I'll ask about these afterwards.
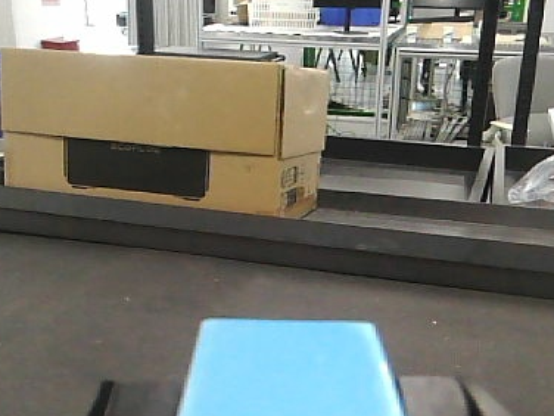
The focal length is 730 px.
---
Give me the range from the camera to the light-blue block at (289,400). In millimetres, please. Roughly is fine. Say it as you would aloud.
ninety-seven millimetres

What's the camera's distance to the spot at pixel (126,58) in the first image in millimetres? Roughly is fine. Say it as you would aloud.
one thousand fifty millimetres

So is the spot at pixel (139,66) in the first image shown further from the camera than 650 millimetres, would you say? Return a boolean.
true

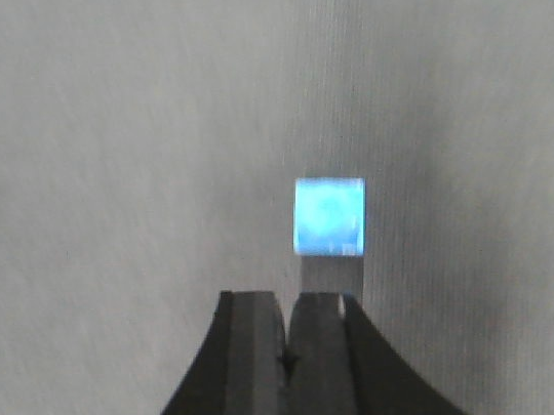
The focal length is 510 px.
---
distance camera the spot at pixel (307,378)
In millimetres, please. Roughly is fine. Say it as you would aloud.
ninety-three millimetres

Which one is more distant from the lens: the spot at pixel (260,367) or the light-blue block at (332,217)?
the light-blue block at (332,217)

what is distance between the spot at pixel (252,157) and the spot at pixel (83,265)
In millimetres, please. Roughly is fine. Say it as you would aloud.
one hundred ten millimetres

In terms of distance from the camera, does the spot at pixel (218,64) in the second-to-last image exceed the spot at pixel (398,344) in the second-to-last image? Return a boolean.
true

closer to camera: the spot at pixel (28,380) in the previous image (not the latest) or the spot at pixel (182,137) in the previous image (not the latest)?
the spot at pixel (28,380) in the previous image (not the latest)

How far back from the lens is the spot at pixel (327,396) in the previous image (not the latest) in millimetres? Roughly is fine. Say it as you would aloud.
ninety-nine millimetres

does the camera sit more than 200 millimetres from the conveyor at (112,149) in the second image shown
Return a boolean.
true

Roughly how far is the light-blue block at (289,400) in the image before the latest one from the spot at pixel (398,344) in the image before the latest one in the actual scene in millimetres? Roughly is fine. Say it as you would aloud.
seven hundred seventy-four millimetres

